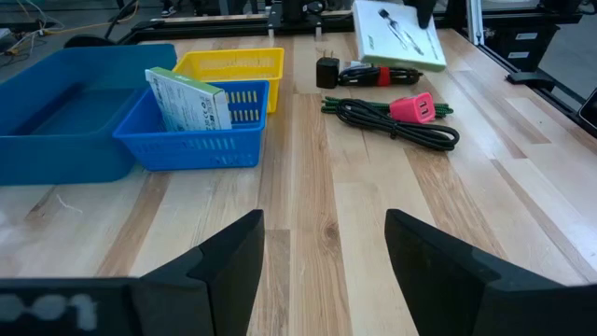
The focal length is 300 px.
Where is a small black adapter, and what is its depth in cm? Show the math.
Pixel: (328, 72)
Edges: (326, 88), (329, 56)
Size in pixels = √((329 − 326)² + (88 − 56)²) = 32 px
Actual size ≈ 4.9 cm
Distance from the camera = focal length × actual size / size in pixels = 300 × 4.9 / 32 = 45.9 cm
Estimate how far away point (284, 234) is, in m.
0.273
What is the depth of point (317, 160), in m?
0.350
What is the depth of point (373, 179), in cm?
32.3
